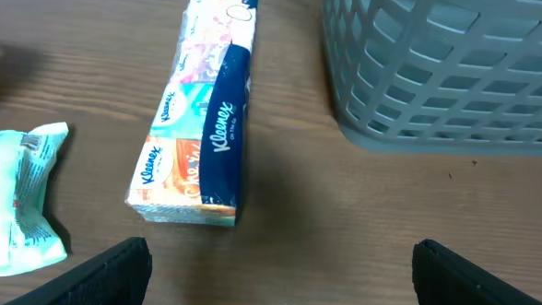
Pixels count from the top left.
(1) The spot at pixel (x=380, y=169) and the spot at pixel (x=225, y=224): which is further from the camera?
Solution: the spot at pixel (x=380, y=169)
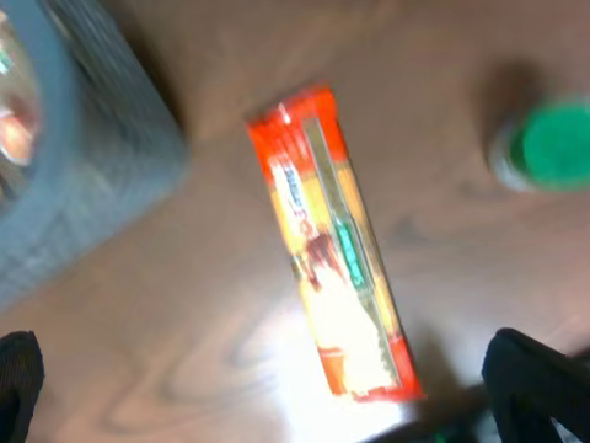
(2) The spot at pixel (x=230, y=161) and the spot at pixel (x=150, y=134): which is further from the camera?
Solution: the spot at pixel (x=230, y=161)
